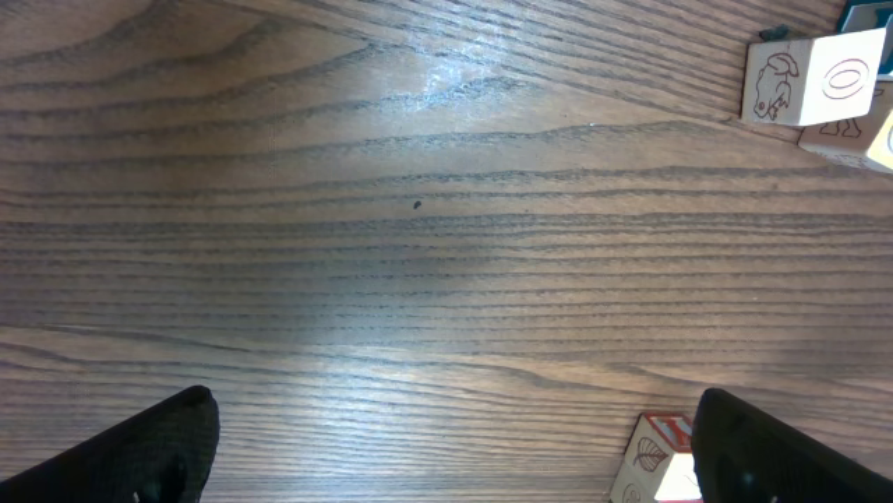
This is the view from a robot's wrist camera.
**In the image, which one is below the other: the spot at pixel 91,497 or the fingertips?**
the spot at pixel 91,497

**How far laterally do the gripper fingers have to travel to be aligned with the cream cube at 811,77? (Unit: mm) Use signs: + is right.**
+131

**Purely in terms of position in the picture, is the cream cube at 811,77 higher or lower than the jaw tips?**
higher

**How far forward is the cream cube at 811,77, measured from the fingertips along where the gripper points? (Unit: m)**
0.102

